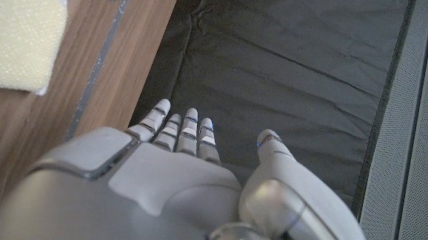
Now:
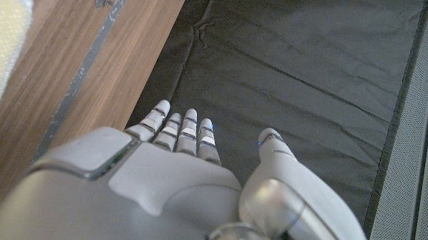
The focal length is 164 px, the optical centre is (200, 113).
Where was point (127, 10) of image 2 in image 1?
[133, 2]
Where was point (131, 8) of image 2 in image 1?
[136, 0]
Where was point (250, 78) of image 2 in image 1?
[248, 62]
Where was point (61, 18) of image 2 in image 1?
[84, 13]
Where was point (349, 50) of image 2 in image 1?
[342, 30]
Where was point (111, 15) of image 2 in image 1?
[120, 8]
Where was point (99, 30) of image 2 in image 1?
[111, 23]
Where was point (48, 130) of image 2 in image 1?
[75, 115]
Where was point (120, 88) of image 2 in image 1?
[128, 77]
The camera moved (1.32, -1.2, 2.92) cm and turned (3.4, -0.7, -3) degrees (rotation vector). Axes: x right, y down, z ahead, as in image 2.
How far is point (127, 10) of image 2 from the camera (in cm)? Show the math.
In image 1: (133, 2)
Lens distortion: small, but non-square pixels can throw off triangulation
Depth ~ 25.2 cm
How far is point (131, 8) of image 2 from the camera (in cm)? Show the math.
In image 1: (136, 0)
Lens distortion: small, but non-square pixels can throw off triangulation
Depth ~ 25.9 cm
